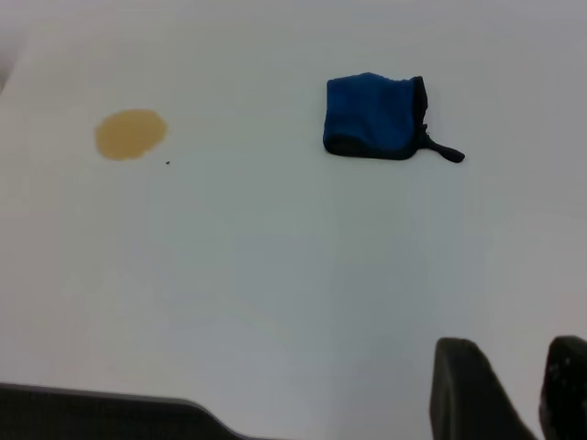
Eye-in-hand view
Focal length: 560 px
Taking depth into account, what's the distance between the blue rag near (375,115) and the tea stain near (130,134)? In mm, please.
The Euclidean distance from the blue rag to the tea stain measures 271 millimeters.
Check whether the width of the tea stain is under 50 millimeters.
No
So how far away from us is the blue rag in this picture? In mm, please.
The camera sees the blue rag at a depth of 614 millimeters.
